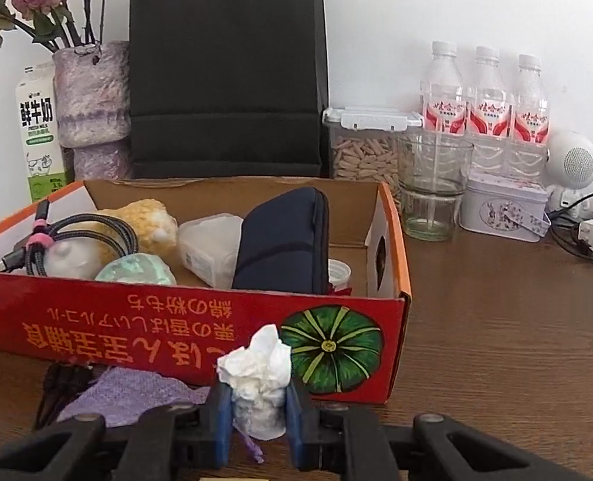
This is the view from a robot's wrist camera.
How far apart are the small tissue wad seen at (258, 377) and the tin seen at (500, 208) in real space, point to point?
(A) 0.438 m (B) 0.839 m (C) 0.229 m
(A) 0.438 m

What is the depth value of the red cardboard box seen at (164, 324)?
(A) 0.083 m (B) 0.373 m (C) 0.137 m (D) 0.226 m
(D) 0.226 m

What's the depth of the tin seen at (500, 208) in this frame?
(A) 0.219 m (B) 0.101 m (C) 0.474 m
(C) 0.474 m

